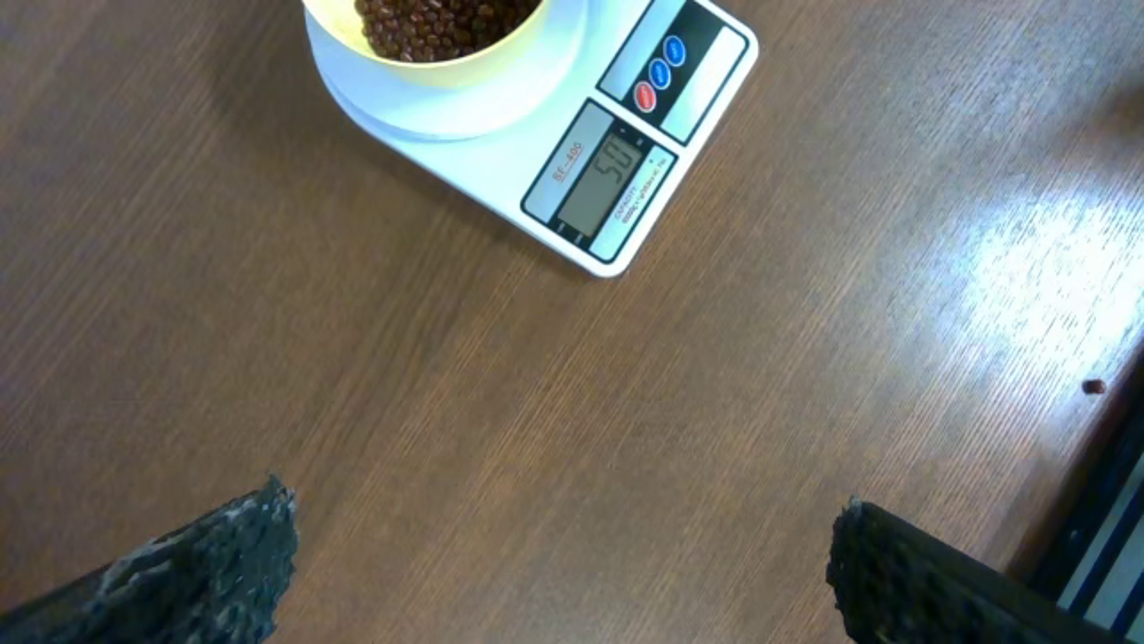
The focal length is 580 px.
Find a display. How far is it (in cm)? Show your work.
Pixel: (617, 160)
Edge pixels: (572, 228), (627, 143)
Size in the image = sqrt((627 - 572)^2 + (228 - 143)^2) = 101 px
Physical size: about 5.2 cm
Depth = focal length * physical size / size in the image = 580 * 5.2 / 101 = 29.9 cm
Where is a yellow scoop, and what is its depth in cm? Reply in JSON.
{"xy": [458, 72], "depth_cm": 24.8}
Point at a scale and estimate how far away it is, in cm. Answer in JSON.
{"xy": [565, 142], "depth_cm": 29.4}
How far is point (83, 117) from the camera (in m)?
0.33
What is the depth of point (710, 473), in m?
0.30
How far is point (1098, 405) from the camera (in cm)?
29.7
